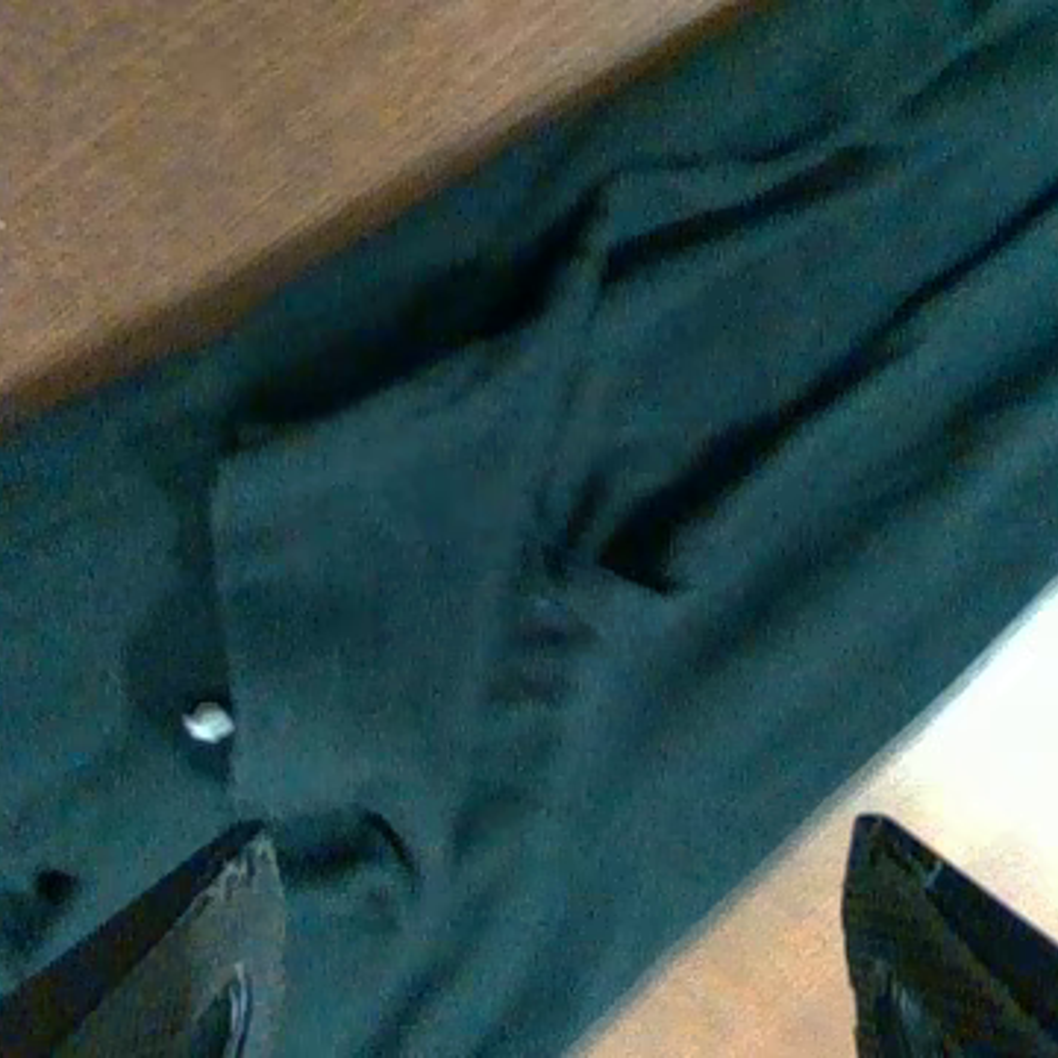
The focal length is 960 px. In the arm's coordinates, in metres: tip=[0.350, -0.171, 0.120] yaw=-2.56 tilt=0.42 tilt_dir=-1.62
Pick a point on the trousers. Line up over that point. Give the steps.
Trousers: pixel (512, 530)
Going straight down, the gripper lands at: (431, 631)
Offset right in the image: about 0.019 m
Offset up in the image: about 0.020 m
Image right, in the arm's axes = (cos(yaw), sin(yaw)) = (cos(-2.56), sin(-2.56)) = (-0.836, -0.549)
Image up, in the arm's axes = (-sin(yaw), cos(yaw)) = (0.549, -0.836)
Move = offset right * image right + offset up * image up = 0.019 * (-0.836, -0.549) + 0.020 * (0.549, -0.836) = (-0.005, -0.027) m
New position = tip + move = (0.350, -0.171) + (-0.005, -0.027) = (0.345, -0.198) m
Length of the move = sqrt((-0.005)^2 + (-0.027)^2) = 0.027 m
Lined up before the move (within 0.02 m)? 0.027 >= 0.02, so no
